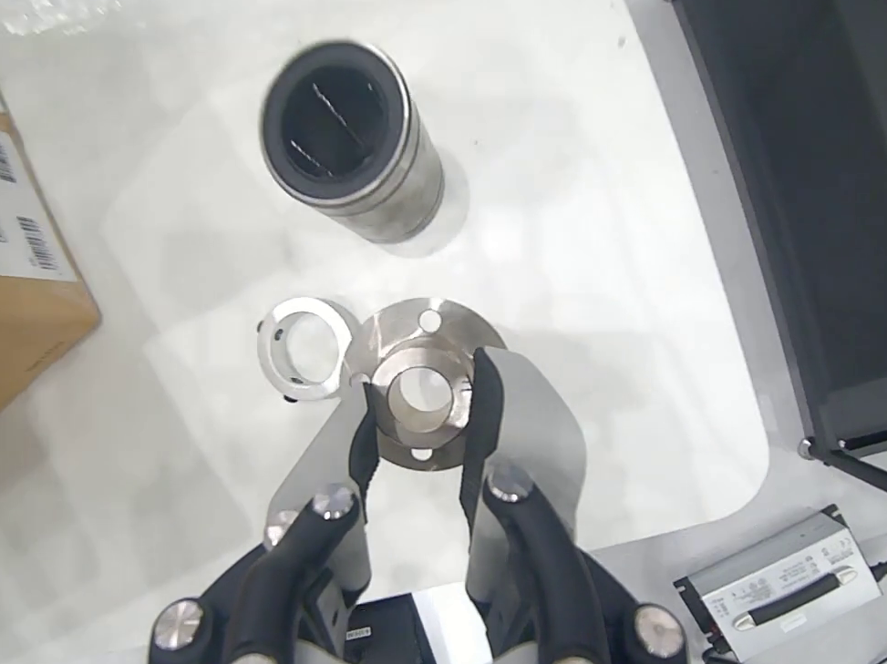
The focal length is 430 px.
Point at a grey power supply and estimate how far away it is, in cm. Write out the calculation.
Pixel: (780, 583)
Opposite edges: (757, 544), (798, 628)
Size in pixels = √((798 - 757)² + (628 - 544)²) = 93 px
Real size ≈ 14.1 cm
Depth = focal length × real size / size in pixels = 430 × 14.1 / 93 = 65.2 cm
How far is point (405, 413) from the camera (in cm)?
12.9
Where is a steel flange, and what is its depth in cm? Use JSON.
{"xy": [423, 387], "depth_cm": 12.7}
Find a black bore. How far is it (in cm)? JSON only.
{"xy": [350, 153], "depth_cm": 18.6}
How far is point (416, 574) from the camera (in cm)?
22.9
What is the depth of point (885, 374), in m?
0.616
